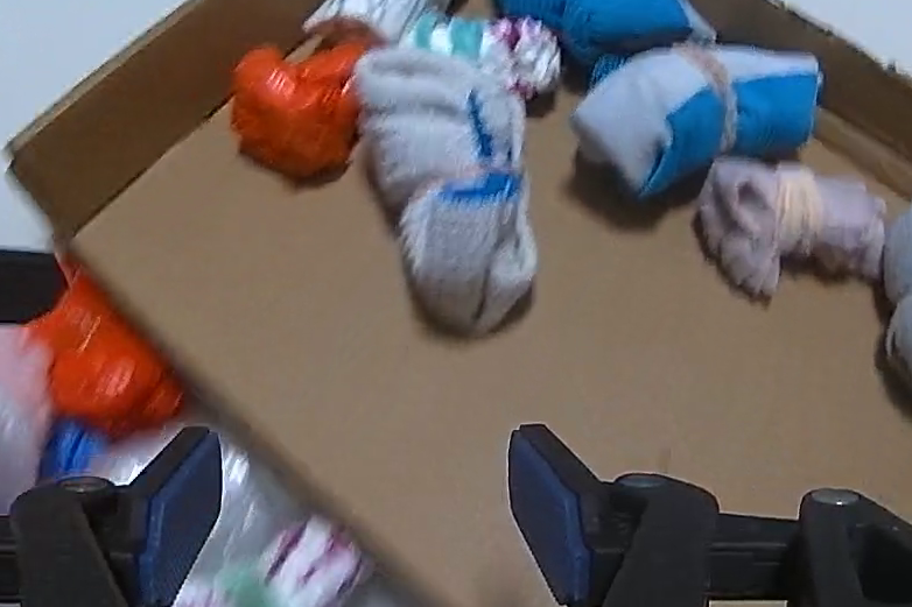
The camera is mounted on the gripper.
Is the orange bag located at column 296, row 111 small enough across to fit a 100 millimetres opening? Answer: Yep
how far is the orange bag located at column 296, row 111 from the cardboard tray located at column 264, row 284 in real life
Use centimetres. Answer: 5.8 centimetres
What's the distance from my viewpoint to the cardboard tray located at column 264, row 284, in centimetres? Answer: 27.5 centimetres
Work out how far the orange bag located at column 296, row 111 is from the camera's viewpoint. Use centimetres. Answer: 27.8 centimetres
